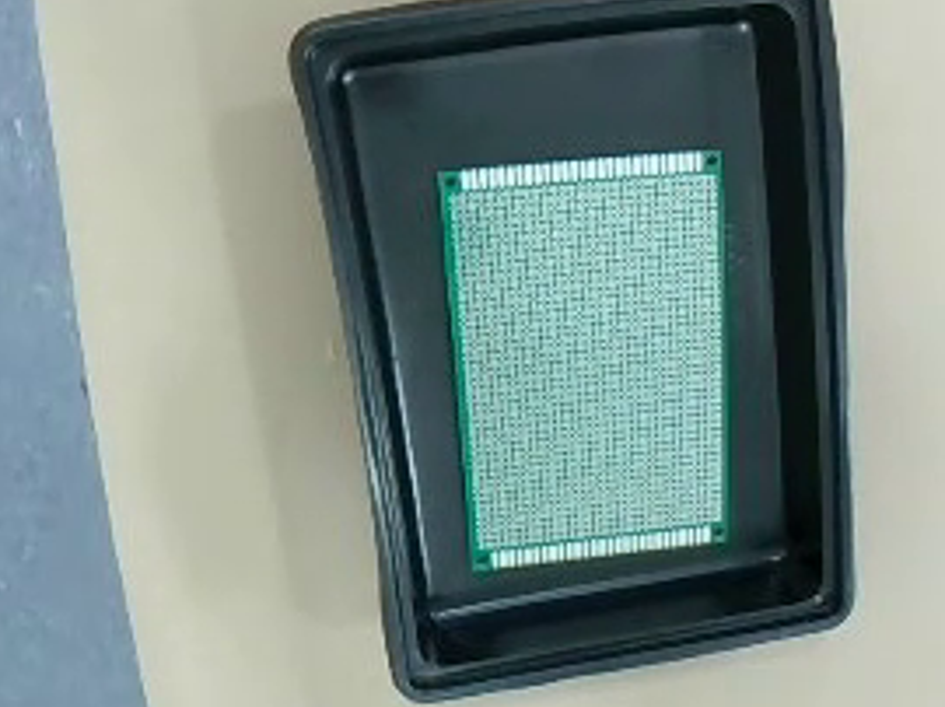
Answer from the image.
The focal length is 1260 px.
### Can the hand, opened 4 centimeters, get around the flat BCB? True or false?
False

### What's the camera's distance to the flat BCB? A rough figure will do.
36 centimeters

